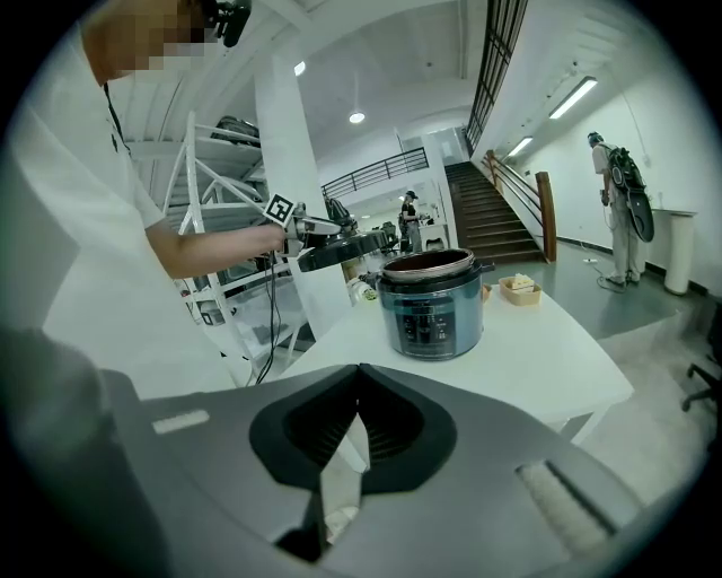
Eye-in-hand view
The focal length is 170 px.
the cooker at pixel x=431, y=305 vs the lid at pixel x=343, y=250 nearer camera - the cooker
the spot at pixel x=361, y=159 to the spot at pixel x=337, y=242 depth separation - 217.5 inches
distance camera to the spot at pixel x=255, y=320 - 36.0 inches
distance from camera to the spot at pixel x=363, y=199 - 257.5 inches
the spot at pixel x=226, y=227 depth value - 43.6 inches
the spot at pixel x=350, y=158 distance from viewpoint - 234.7 inches
